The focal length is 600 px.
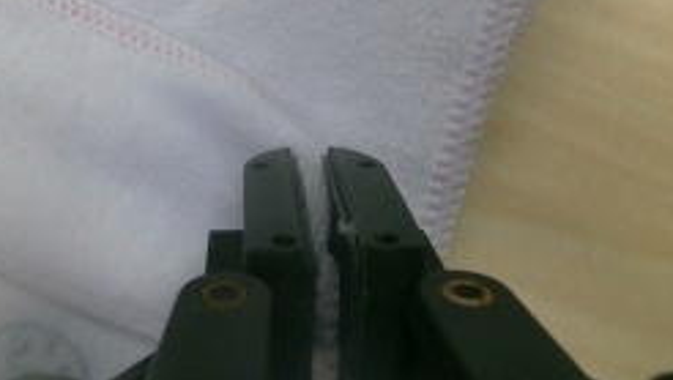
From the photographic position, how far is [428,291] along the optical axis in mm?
72

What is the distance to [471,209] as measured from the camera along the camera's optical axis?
0.128 metres

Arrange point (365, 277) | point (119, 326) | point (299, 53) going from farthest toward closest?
point (299, 53) > point (119, 326) > point (365, 277)

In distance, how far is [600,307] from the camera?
5.10 inches

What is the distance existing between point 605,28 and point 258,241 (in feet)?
0.371

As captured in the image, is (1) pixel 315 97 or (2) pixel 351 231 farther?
(1) pixel 315 97

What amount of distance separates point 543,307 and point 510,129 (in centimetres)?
3.9

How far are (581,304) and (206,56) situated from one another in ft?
0.305

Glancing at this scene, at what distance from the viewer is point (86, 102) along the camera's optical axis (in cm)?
11.9

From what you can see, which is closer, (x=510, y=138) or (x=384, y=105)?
(x=384, y=105)

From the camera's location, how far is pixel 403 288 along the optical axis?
0.079 metres

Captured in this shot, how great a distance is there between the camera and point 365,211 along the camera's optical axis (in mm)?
85

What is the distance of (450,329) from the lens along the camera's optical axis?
6.6cm

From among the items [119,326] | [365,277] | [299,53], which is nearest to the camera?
[365,277]

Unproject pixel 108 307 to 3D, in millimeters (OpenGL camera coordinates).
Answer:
(-41, -21, -103)

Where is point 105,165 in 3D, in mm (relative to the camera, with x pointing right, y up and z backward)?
(-46, 5, -113)

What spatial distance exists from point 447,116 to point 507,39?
0.063 ft

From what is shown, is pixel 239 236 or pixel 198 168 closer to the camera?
pixel 239 236

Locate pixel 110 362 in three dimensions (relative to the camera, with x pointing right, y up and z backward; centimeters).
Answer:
(-4.0, -3.0, -10.2)

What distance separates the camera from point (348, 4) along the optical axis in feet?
0.412

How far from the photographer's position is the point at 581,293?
130 millimetres

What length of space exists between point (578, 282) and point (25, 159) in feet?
0.381
